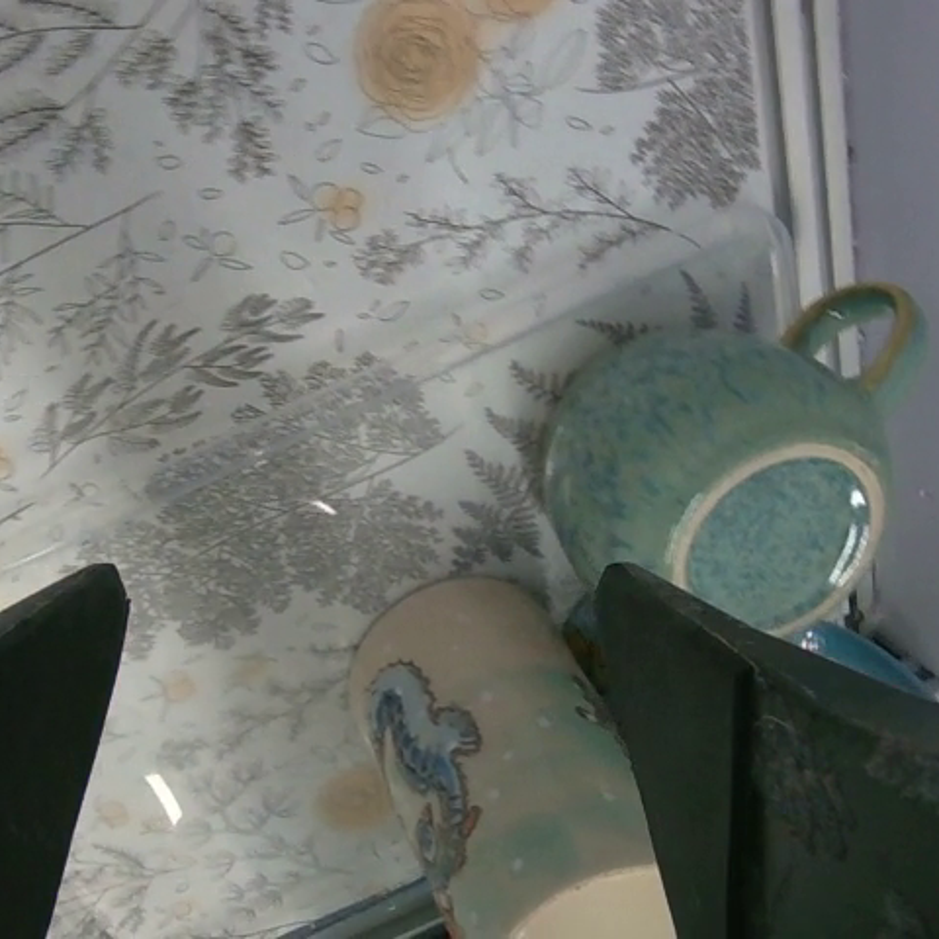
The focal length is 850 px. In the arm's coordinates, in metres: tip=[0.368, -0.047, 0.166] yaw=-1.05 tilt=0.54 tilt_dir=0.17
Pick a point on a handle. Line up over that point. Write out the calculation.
Handle: at (859, 304)
Where the gripper would land: (270, 370)
Gap right in the picture ≈ 0.200 m
Gap up in the picture ≈ 0.021 m
Picture right, in the arm's axes = (cos(yaw), sin(yaw)) = (cos(-1.05), sin(-1.05)) = (0.498, -0.867)
Picture up, in the arm's axes = (-sin(yaw), cos(yaw)) = (0.867, 0.498)
Move = gap right × picture right + gap up × picture up = 0.200 × (0.498, -0.867) + 0.021 × (0.867, 0.498) = (0.118, -0.163) m
Target = tip + move = (0.368, -0.047) + (0.118, -0.163) = (0.486, -0.210) m
Distance to move = √(0.118² + (-0.163)²) = 0.201 m
Already lined up (within 0.02 m)? 0.201 ≥ 0.02, so no
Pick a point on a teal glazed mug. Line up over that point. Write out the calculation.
Teal glazed mug: at (716, 484)
Where the gripper would land: (270, 370)
Gap right in the picture ≈ 0.120 m
Gap up in the picture ≈ -0.019 m
Picture right, in the arm's axes = (cos(yaw), sin(yaw)) = (cos(-1.05), sin(-1.05)) = (0.498, -0.867)
Picture up, in the arm's axes = (-sin(yaw), cos(yaw)) = (0.867, 0.498)
Move = gap right × picture right + gap up × picture up = 0.120 × (0.498, -0.867) + (-0.019) × (0.867, 0.498) = (0.043, -0.114) m
Target = tip + move = (0.368, -0.047) + (0.043, -0.114) = (0.411, -0.161) m
Distance to move = √(0.043² + (-0.114)²) = 0.122 m
Already lined up (within 0.02 m)? 0.122 ≥ 0.02, so no
